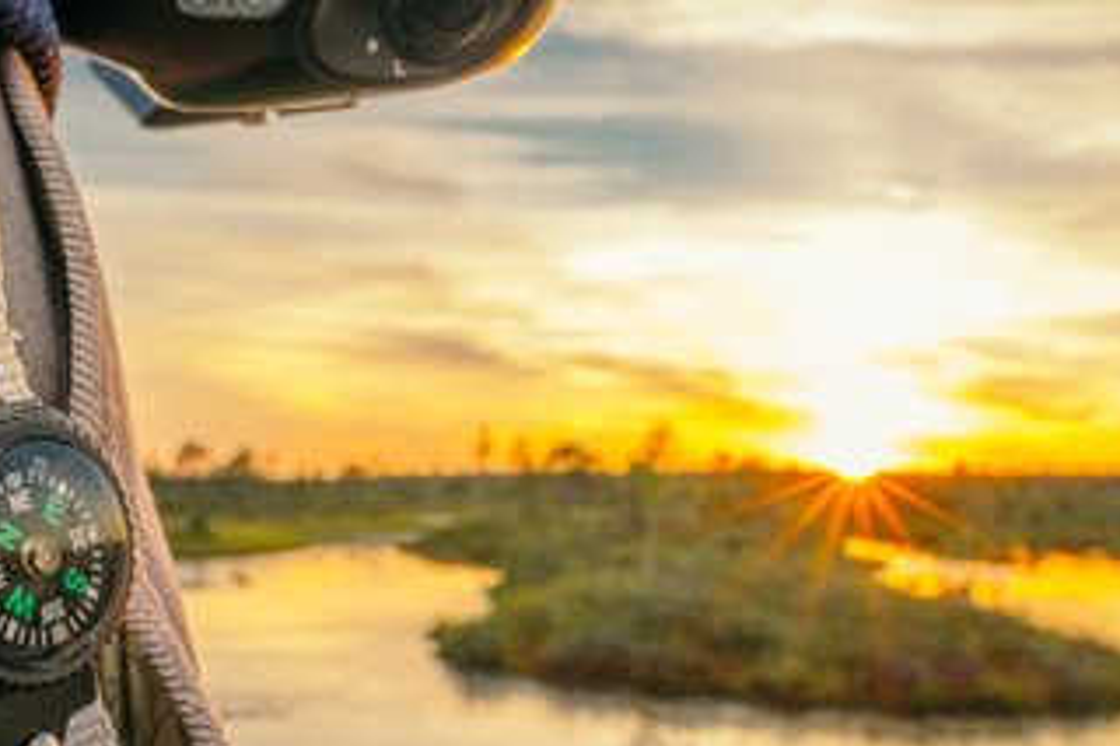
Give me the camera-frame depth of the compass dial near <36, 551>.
282 millimetres.

